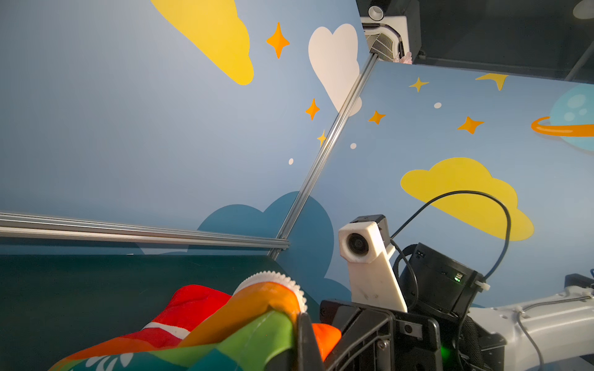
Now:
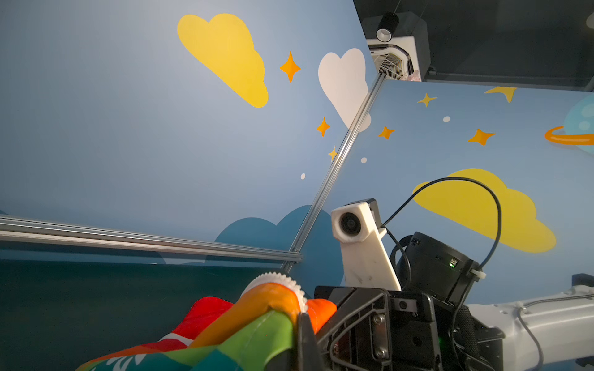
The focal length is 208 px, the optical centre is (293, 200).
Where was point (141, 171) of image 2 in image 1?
[109, 154]
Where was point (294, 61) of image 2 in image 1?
[283, 33]
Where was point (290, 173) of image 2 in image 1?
[277, 158]
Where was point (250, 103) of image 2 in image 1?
[233, 80]
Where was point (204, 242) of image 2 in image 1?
[186, 231]
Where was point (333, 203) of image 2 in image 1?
[320, 192]
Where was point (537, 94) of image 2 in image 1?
[527, 82]
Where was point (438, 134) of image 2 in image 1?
[428, 121]
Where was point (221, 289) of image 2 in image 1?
[205, 280]
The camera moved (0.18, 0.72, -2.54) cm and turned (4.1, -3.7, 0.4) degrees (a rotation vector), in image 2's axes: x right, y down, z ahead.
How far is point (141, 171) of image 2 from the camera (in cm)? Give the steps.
Match in image 1: (109, 154)
Lens distortion: small
Without the rotation = (109, 154) rotated by (-4.1, 3.7, -0.4) degrees = (133, 173)
Shift in x = 133 − 141 = -8 px, too small to triangulate
Depth ≈ 44.0 cm
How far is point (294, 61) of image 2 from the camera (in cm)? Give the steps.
Match in image 1: (283, 33)
Lens distortion: small, but non-square pixels can throw off triangulation
Depth ≈ 58.5 cm
